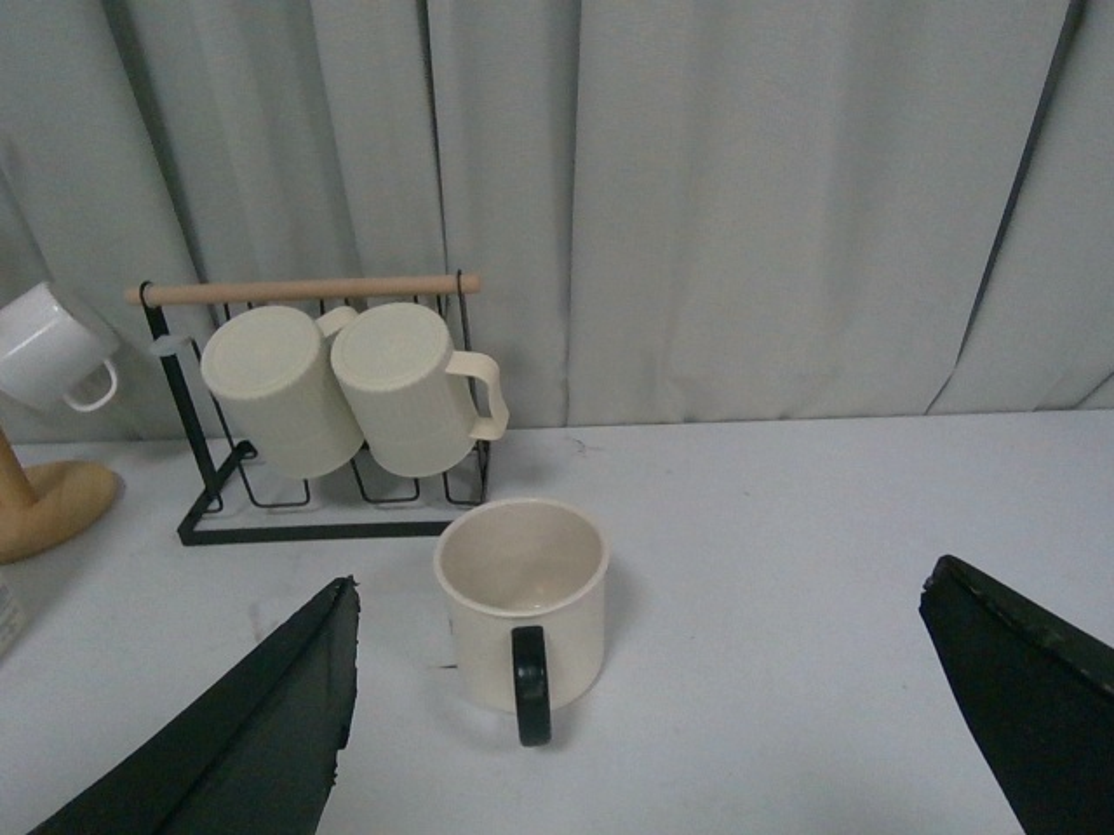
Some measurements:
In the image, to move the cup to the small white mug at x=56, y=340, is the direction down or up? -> Up
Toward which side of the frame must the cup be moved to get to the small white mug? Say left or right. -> Left
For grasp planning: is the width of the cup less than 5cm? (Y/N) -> N
